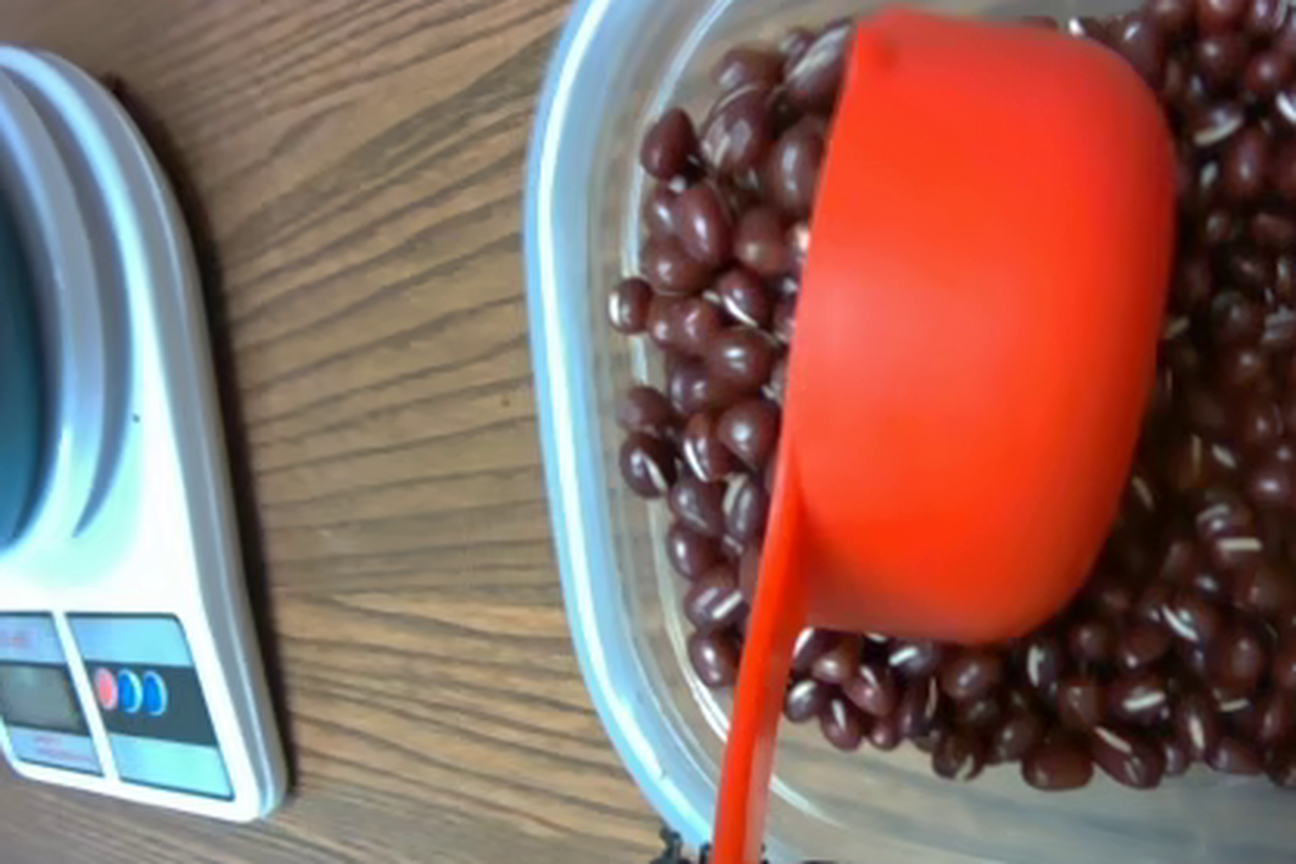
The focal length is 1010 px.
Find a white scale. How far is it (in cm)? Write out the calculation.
Position in the image: (107, 626)
Endpoints: (4, 49), (138, 799)
Span in pixels = √((138 − 4)² + (799 − 49)²) = 762 px
Real span ≈ 21.4 cm
Depth = focal length × real span / span in pixels = 1010 × 21.4 / 762 = 28.4 cm
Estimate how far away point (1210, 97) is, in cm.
11.2
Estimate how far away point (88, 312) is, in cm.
24.7
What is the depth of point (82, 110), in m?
0.26
